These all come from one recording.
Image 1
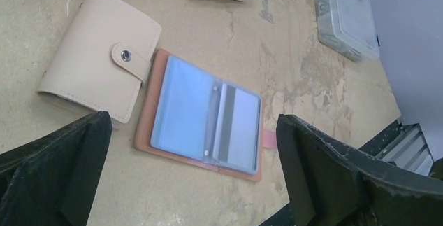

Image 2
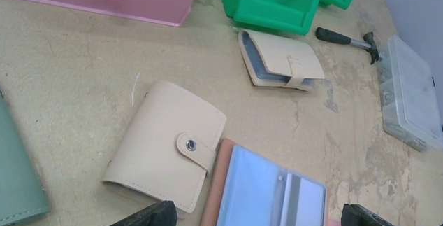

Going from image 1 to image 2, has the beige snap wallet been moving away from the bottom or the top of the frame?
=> the top
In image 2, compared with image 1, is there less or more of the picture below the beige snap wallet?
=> less
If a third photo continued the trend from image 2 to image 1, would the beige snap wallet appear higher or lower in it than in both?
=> higher
